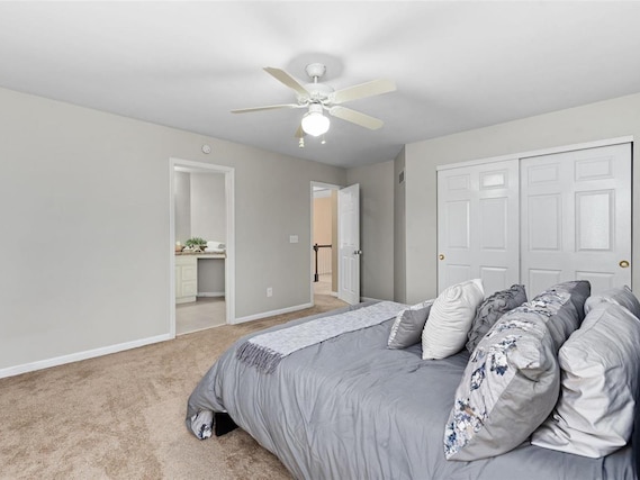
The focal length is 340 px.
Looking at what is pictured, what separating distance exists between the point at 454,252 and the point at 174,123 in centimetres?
348

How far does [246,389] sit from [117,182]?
109 inches

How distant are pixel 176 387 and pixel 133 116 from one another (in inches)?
104

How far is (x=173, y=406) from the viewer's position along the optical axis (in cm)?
236

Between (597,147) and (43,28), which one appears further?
(597,147)

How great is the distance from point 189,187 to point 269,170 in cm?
293

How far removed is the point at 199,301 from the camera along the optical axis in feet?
19.9

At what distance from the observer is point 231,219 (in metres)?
4.44

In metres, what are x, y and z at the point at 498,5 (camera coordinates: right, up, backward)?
(0.96, 1.26, -1.84)

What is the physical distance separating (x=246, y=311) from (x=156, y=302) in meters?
1.23

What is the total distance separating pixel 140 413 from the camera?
2.27 meters

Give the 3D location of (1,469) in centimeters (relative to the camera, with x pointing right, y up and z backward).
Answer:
(-162, -117, -173)

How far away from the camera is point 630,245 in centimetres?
304

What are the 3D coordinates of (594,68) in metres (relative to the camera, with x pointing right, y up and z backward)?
(2.02, 1.26, -2.53)

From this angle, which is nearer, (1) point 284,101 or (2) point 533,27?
(2) point 533,27

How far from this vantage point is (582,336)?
1.03 metres

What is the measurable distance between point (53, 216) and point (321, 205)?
24.4 ft

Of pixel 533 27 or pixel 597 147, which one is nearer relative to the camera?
pixel 533 27

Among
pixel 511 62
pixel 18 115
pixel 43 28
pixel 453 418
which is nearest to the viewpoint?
pixel 453 418

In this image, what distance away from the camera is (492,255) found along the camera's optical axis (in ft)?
12.5

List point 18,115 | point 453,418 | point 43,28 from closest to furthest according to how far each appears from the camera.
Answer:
point 453,418
point 43,28
point 18,115

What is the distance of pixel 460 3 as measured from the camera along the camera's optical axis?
1825 millimetres

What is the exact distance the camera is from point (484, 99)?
10.1 feet
